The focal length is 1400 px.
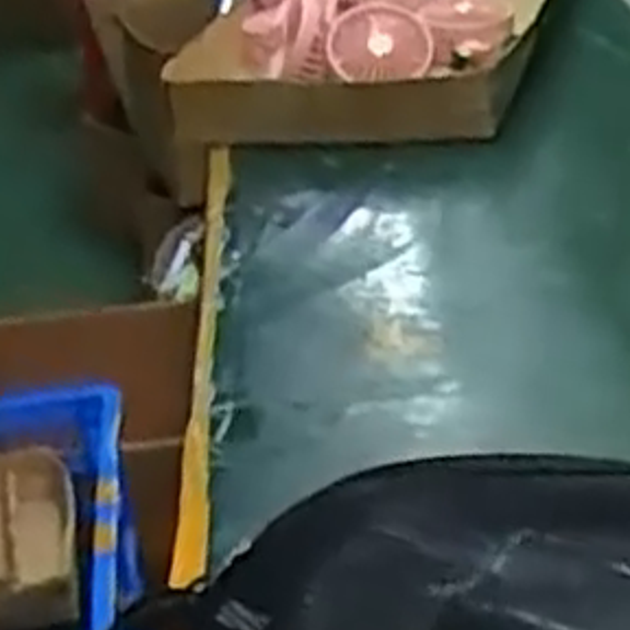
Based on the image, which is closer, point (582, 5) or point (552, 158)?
point (552, 158)

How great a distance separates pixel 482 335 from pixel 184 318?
906 mm

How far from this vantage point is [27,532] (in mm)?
1390

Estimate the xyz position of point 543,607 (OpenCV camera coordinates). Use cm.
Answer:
(8.5, 10.8, 52.2)

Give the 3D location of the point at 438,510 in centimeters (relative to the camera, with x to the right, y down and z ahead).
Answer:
(4.8, 7.5, 54.3)

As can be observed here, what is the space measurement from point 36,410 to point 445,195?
59.2 cm

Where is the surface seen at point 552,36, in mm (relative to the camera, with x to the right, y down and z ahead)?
(203, -239, 1176)

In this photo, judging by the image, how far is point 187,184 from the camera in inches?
80.96

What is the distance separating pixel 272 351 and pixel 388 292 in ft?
0.355

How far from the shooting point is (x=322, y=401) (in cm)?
76.2

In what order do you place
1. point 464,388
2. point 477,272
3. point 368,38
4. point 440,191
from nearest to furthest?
point 464,388
point 477,272
point 440,191
point 368,38

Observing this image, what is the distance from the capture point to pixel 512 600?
0.527m

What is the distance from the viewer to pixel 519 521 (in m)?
0.533

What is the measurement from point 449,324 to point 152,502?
664mm

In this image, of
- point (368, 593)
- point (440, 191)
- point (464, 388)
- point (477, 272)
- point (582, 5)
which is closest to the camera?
point (368, 593)

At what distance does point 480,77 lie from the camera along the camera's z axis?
103.5 centimetres

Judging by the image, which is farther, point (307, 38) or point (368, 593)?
point (307, 38)

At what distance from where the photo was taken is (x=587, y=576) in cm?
52.3

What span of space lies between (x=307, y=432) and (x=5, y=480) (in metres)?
0.732

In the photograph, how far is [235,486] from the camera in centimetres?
70.0

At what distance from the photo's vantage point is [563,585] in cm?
52.5

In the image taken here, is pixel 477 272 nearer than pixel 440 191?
Yes

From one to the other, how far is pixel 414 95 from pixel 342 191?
0.329 feet
